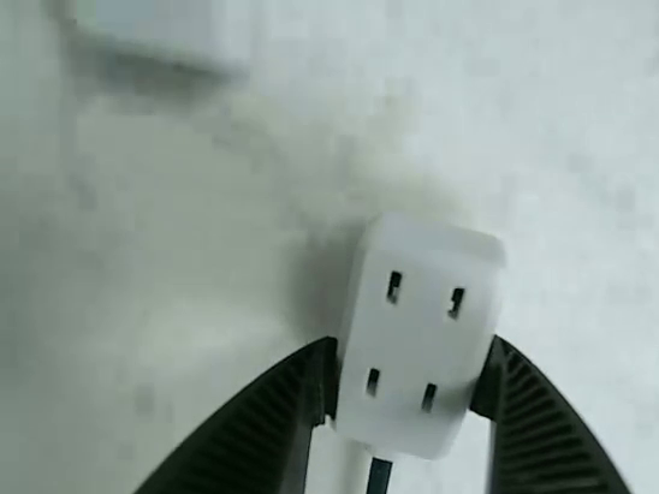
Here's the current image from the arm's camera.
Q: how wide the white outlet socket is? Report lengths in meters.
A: 0.033 m.
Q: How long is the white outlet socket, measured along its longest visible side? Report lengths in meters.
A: 0.056 m.
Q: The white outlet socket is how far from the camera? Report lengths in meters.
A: 0.119 m.
